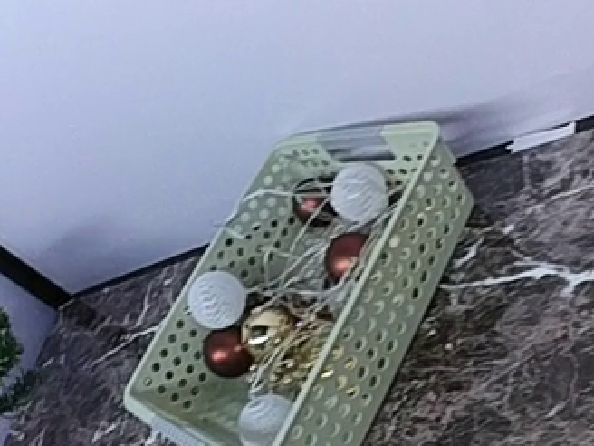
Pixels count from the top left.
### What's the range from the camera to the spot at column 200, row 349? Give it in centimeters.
About 55.8 cm from the camera.

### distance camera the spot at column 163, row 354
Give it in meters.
Around 0.539 m.

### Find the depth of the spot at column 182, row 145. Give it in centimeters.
Approximately 66.6 cm.

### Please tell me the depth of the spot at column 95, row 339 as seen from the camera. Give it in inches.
It's roughly 32.1 in from the lens.

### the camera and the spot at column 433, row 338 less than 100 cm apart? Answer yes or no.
Yes

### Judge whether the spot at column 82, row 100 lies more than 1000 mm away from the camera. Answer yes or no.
No

